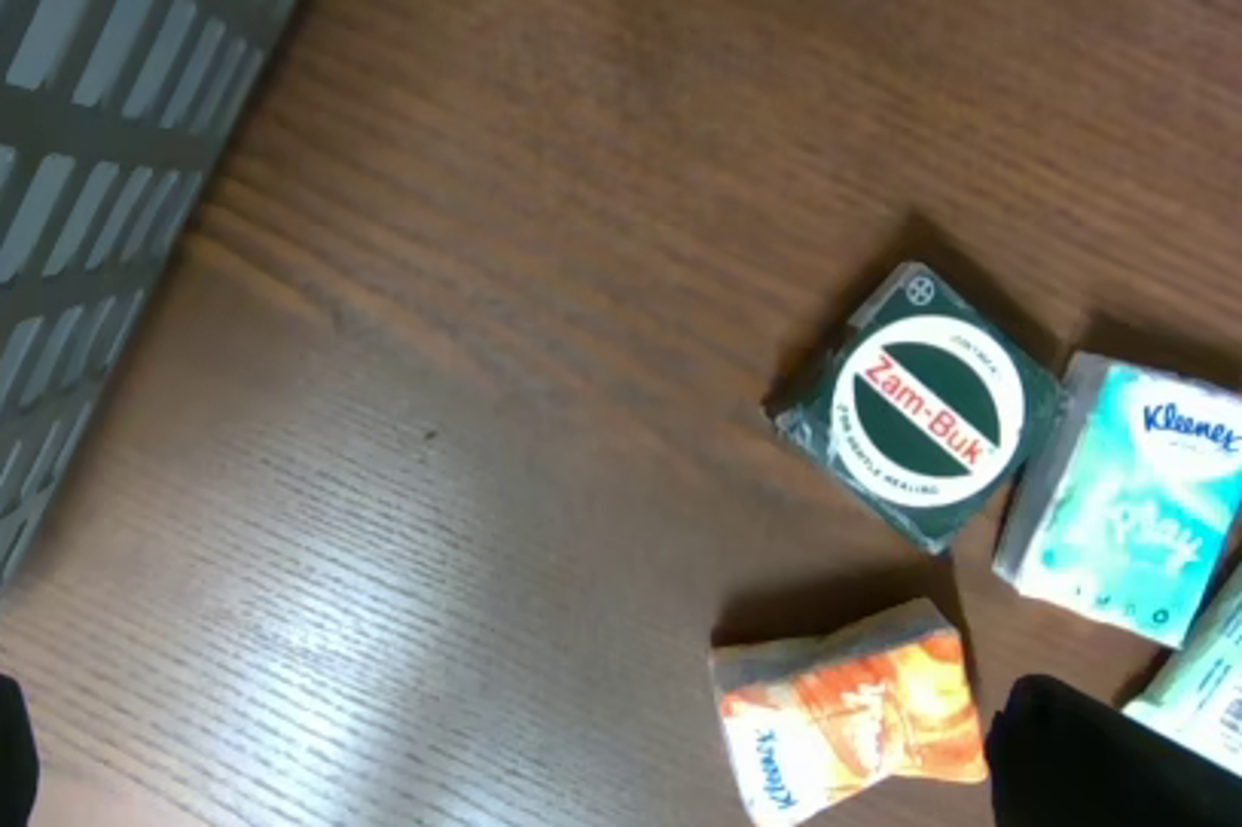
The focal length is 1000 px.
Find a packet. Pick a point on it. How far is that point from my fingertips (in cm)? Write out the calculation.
Where the fingertips would meet: at (489, 737), depth ≈ 9.5 cm
Packet: at (843, 706), depth ≈ 28.9 cm
Ahead = object depth - fingertip depth = 28.9 - 9.5 = 19.4 cm
Right of the fingertips ≈ 10.2 cm
Down from the fingertips ≈ 6.0 cm
Straight-line distance = √(ahead² + right² + down²) = √(19.4² + 10.2² + 6.0²) = 22.7 cm
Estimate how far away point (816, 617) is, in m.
0.324
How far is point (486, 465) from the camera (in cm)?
32.5
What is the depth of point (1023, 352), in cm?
28.6
